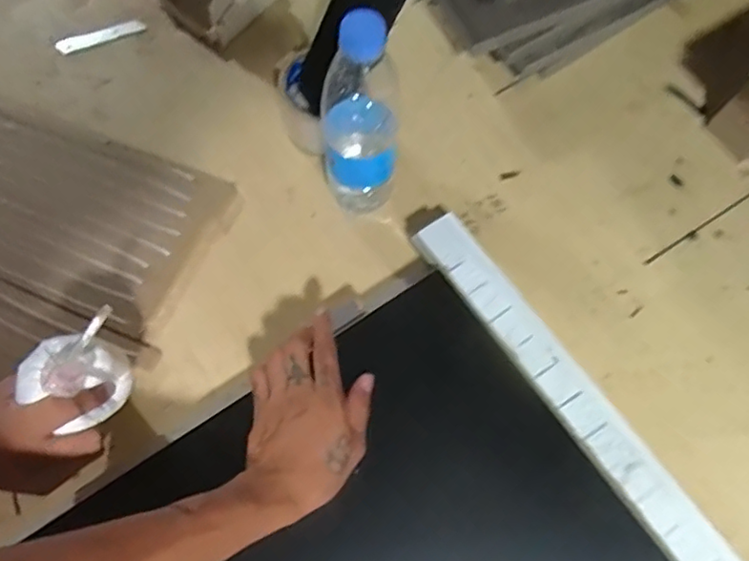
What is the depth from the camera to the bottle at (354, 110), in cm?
50.7
